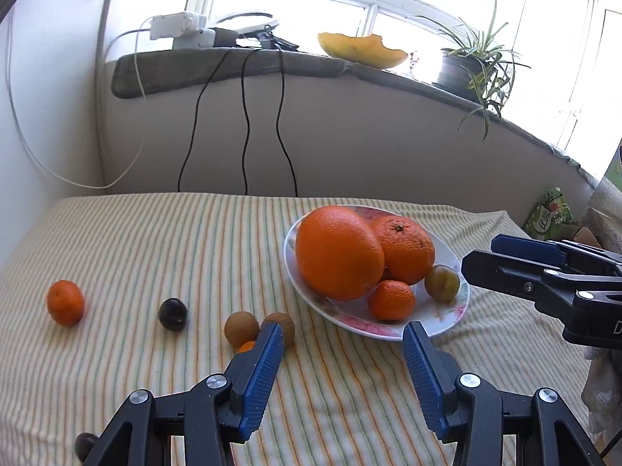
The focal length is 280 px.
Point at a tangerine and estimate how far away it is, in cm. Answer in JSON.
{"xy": [339, 254], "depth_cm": 18.7}
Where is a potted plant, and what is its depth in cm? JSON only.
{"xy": [479, 69], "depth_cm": 41.9}
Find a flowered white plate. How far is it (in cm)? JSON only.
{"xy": [352, 315], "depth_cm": 21.1}
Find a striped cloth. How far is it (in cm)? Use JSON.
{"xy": [344, 459], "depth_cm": 13.6}
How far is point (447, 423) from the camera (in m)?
0.06
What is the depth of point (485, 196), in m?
0.68
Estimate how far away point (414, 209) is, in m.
0.42
